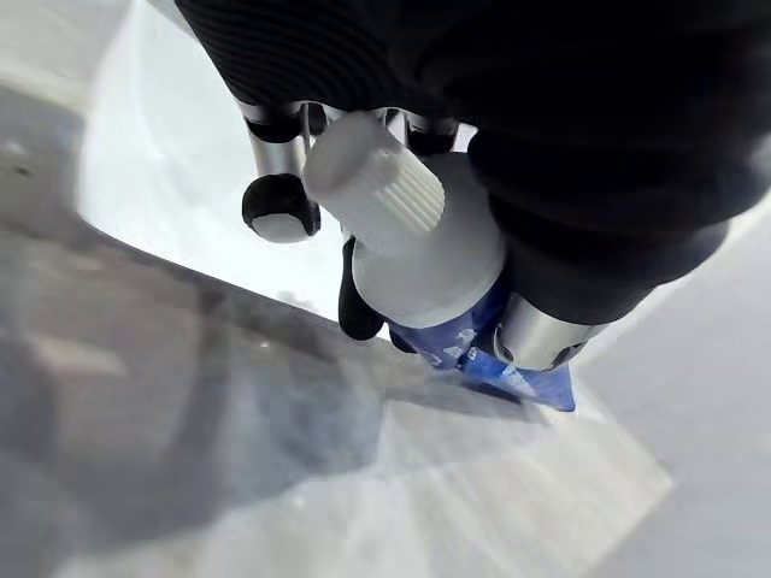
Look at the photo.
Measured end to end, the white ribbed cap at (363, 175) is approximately 3.1 cm.
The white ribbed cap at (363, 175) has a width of 2.1 cm.
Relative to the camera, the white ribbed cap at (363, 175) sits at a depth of 6.9 cm.
